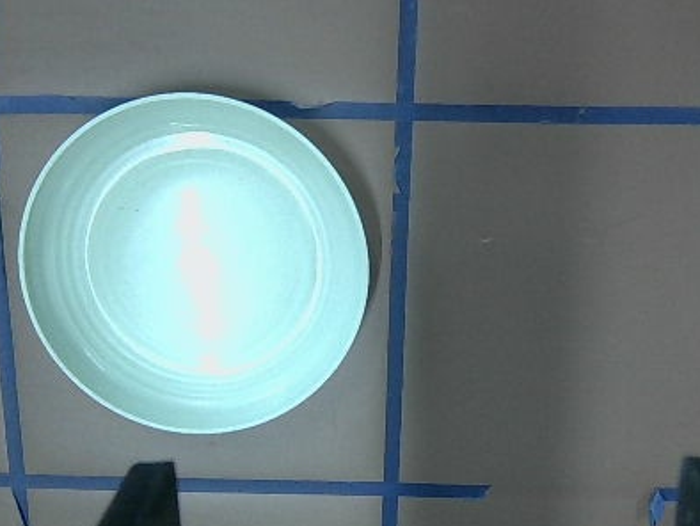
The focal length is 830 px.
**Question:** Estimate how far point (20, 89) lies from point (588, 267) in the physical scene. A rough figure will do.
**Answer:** 34 cm.

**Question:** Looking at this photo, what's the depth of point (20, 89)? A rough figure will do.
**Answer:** 47 cm.

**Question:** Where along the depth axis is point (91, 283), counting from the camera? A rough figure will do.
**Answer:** 49 cm.

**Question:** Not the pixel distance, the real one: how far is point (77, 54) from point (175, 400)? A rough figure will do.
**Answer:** 21 cm.

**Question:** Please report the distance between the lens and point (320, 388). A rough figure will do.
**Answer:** 51 cm.

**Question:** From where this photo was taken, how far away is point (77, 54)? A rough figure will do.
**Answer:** 47 cm.

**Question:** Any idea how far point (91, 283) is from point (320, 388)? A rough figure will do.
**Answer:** 15 cm.

